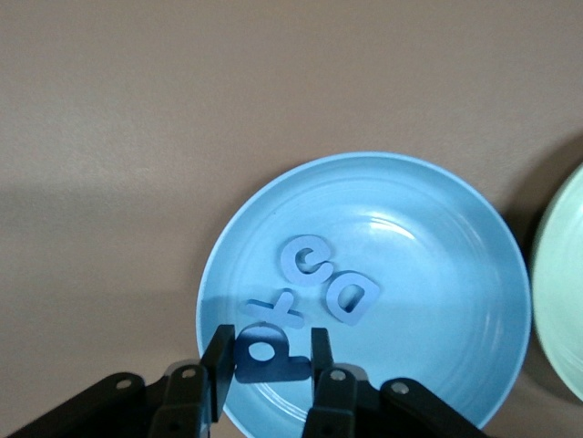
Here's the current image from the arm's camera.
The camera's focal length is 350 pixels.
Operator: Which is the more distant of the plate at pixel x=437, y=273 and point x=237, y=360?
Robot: The plate at pixel x=437, y=273
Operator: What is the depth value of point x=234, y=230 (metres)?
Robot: 0.199 m
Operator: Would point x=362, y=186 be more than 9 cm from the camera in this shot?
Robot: Yes
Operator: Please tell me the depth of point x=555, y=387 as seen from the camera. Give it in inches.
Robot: 9.5 in
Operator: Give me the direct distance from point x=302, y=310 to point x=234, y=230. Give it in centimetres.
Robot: 7.0 cm
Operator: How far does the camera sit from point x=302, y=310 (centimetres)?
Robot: 22.5 cm
